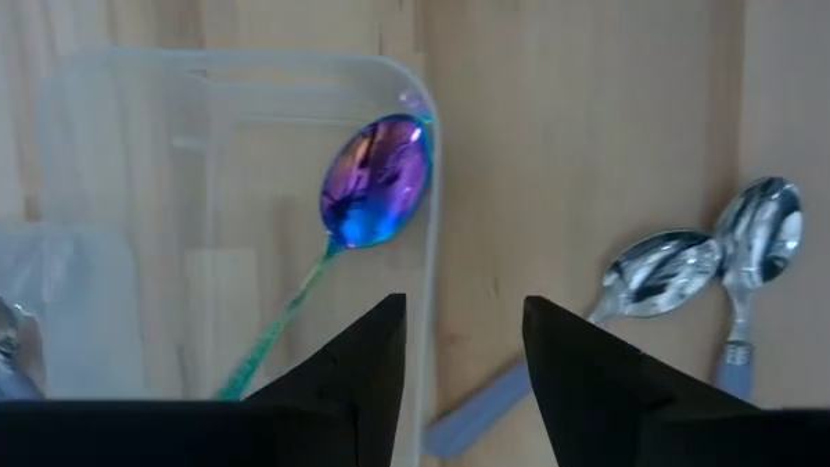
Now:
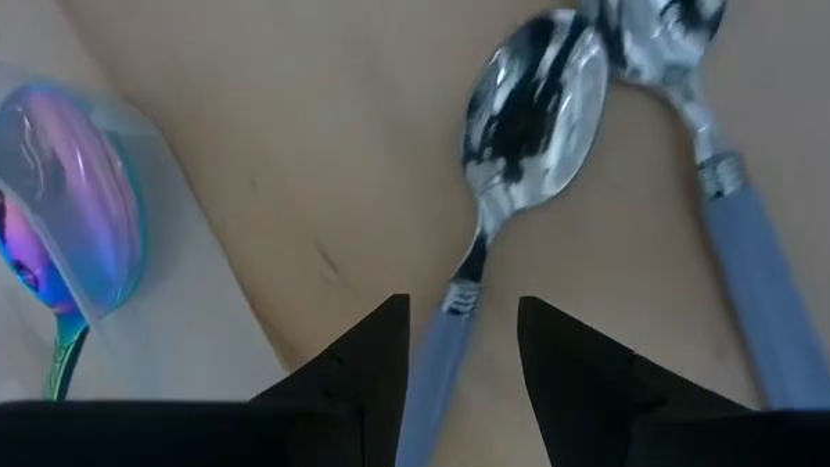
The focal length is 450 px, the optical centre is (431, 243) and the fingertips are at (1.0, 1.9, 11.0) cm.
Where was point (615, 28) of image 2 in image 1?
[728, 255]
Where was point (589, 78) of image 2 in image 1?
[703, 273]
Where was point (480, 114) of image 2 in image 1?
[638, 260]
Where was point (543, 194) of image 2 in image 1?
[646, 313]
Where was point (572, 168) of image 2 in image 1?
[666, 308]
